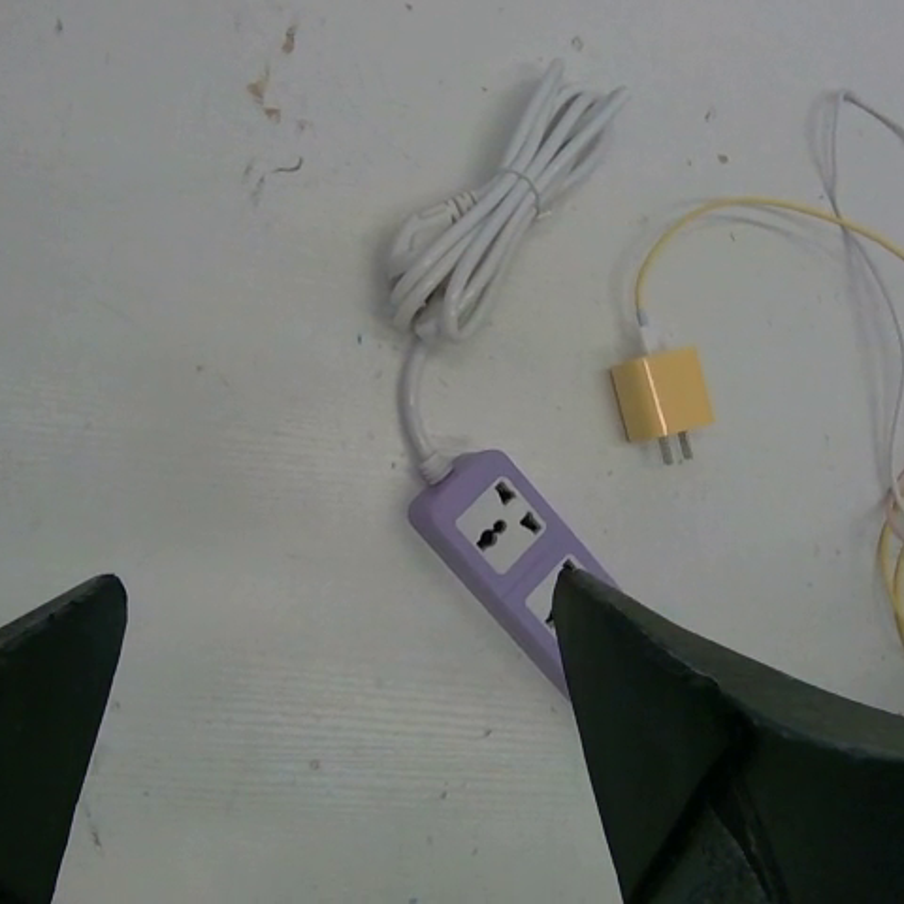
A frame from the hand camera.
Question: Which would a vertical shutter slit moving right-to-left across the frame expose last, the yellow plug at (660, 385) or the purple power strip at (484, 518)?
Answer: the purple power strip

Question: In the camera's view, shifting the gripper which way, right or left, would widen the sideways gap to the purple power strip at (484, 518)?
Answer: left

